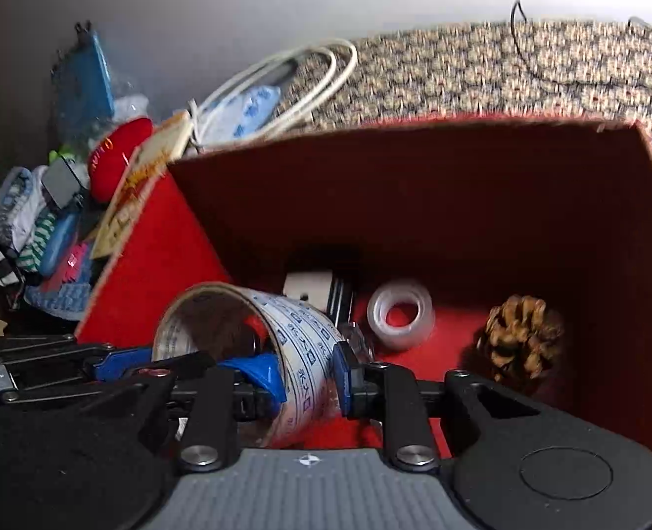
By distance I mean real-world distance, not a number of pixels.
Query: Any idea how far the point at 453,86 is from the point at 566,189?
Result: 9.7 inches
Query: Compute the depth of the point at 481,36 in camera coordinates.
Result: 15.0 inches
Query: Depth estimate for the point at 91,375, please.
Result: 6.3 inches
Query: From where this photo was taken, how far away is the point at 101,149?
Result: 21.2 inches
